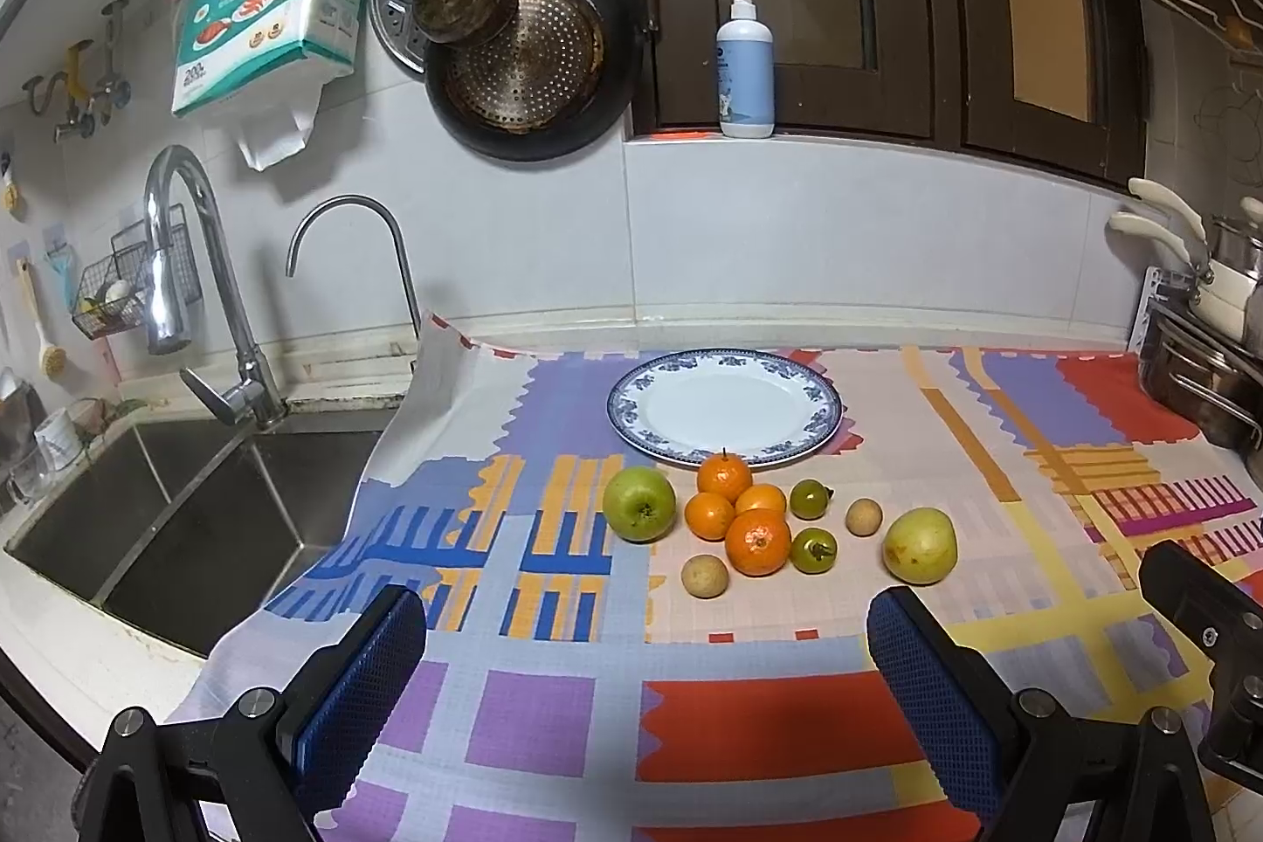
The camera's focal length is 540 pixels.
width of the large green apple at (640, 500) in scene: 4.7 centimetres
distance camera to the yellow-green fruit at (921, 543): 28.9 centimetres
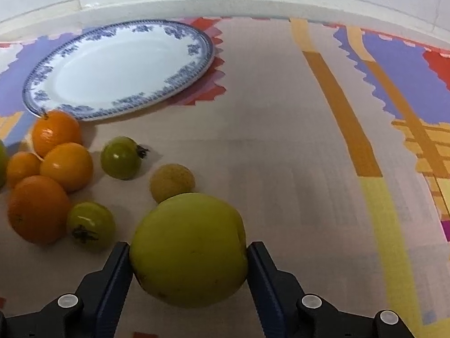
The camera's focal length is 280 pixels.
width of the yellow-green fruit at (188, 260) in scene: 4.3 centimetres
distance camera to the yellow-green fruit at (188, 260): 9.0 centimetres
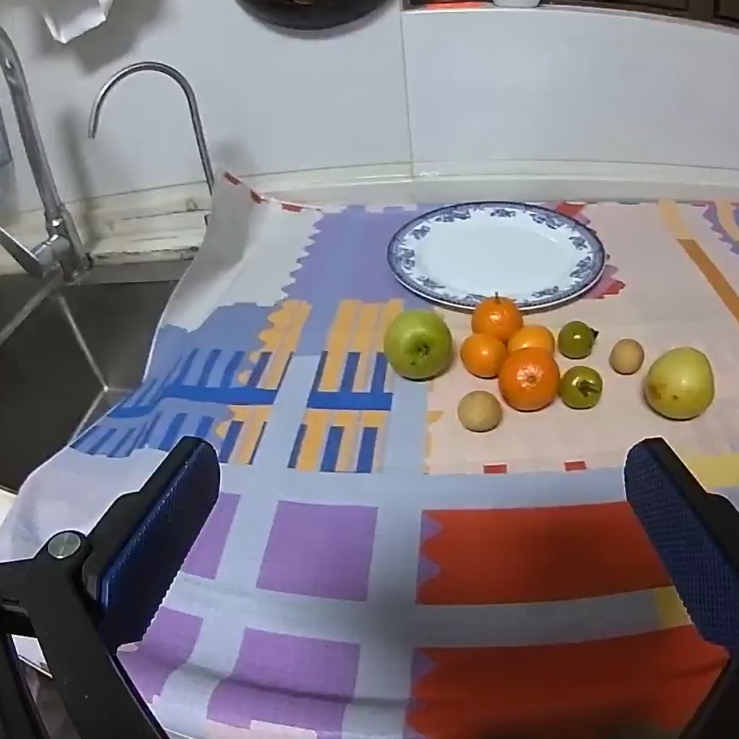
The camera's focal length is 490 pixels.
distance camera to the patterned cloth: 22.1 centimetres
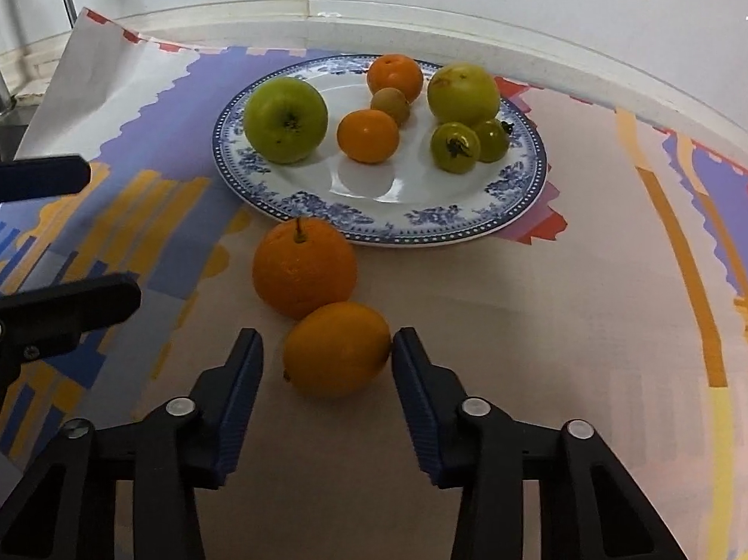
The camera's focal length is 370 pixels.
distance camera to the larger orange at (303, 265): 12.9 centimetres
